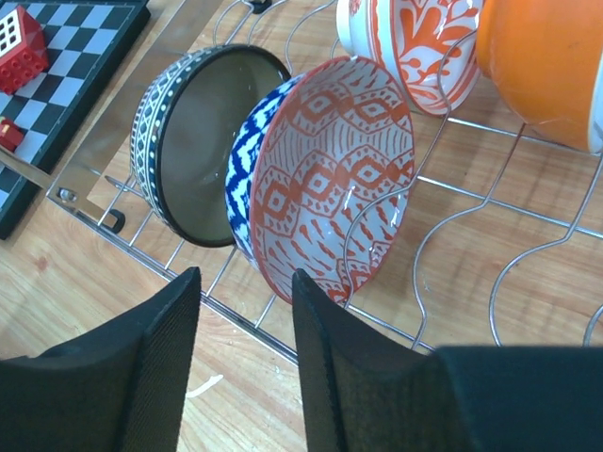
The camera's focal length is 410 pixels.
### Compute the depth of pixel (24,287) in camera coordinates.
34.8 cm

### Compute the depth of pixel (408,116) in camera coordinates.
21.4 cm

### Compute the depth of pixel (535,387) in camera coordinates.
3.3 cm

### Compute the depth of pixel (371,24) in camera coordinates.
19.6 cm

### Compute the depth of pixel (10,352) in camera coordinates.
32.3 cm

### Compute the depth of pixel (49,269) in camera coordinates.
34.8 cm

